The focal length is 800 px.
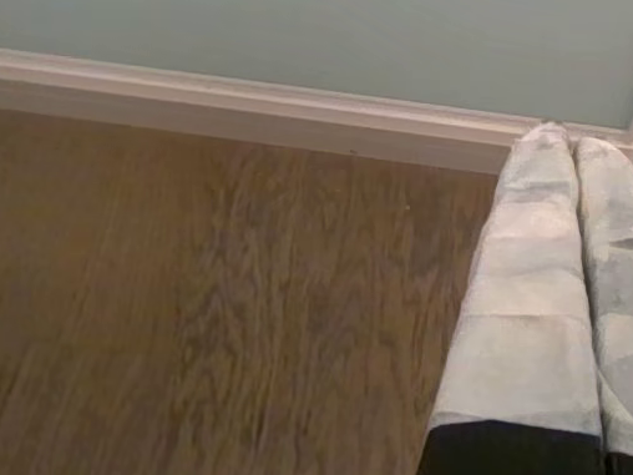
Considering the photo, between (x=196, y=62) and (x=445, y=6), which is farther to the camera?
(x=196, y=62)

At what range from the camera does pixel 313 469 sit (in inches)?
26.65

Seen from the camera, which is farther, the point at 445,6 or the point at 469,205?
the point at 469,205

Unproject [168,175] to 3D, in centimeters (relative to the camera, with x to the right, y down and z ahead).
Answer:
(-13.3, -5.9, 80.2)

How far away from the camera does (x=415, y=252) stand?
0.74m

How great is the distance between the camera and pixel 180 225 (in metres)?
0.78

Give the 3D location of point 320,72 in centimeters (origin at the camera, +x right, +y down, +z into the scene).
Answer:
(0.6, -14.4, 71.5)

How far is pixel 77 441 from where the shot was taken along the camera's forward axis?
2.348 feet

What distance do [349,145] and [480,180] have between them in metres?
0.13

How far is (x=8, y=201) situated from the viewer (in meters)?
0.81

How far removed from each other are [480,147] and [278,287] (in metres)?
0.22

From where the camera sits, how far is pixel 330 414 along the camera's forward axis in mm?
692

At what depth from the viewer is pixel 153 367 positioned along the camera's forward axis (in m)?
0.73

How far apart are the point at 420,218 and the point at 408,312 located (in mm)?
91

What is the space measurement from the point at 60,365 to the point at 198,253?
5.67 inches

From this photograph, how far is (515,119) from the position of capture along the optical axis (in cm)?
68.9

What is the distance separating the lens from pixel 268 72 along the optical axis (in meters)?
0.73

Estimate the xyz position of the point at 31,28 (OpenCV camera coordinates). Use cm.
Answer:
(-24.0, -18.2, 75.6)

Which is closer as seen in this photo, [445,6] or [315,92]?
[445,6]

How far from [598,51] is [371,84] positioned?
0.685ft

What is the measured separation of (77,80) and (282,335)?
30.2cm
